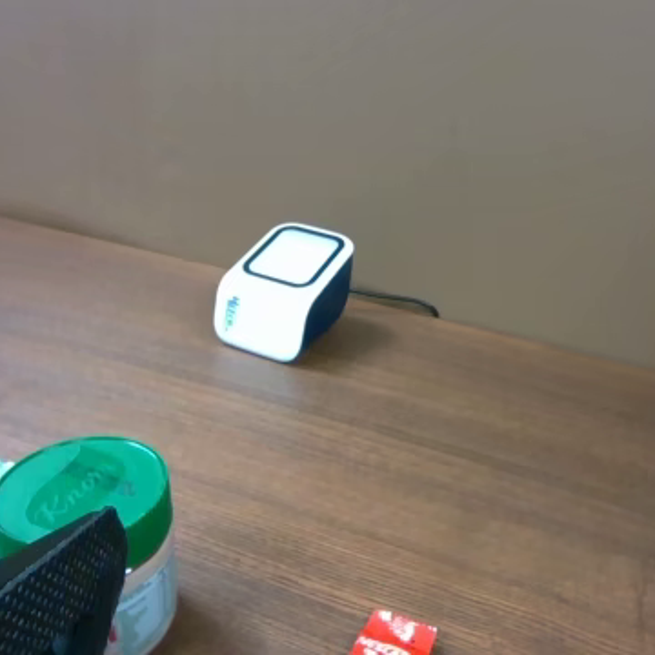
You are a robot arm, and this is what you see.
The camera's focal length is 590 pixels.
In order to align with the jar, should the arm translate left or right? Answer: Left.
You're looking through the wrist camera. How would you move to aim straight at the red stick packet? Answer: It needs 0.3 inches to the left and 7.2 inches down.
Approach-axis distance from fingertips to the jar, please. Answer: That'd be 4.9 inches.
